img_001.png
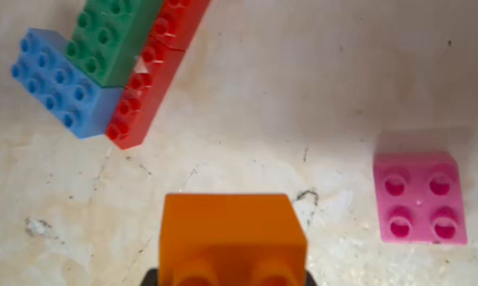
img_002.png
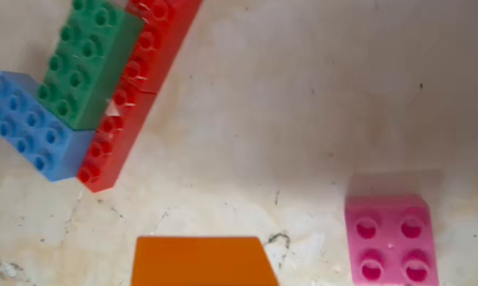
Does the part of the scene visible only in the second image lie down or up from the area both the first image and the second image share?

up

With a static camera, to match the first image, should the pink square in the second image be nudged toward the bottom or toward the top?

toward the top

